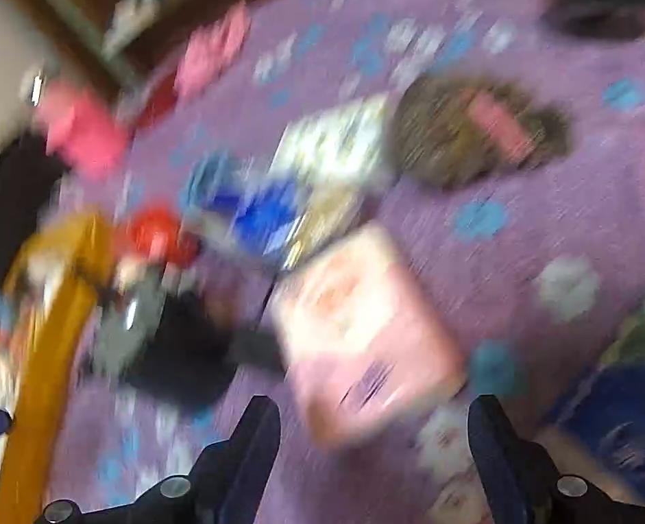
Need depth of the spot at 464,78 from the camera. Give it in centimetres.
17.4
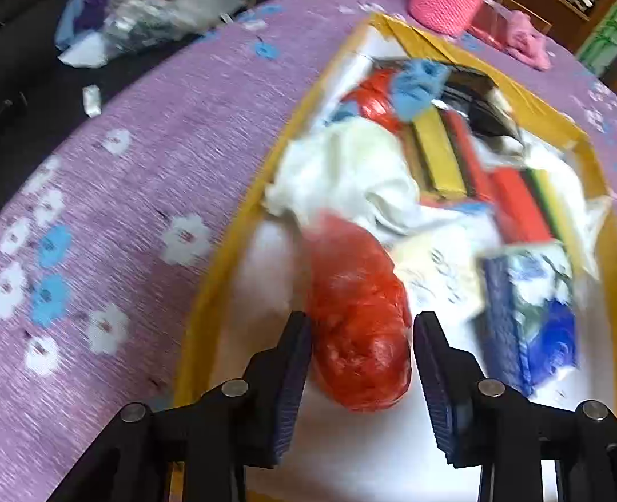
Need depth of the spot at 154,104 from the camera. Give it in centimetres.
18.7
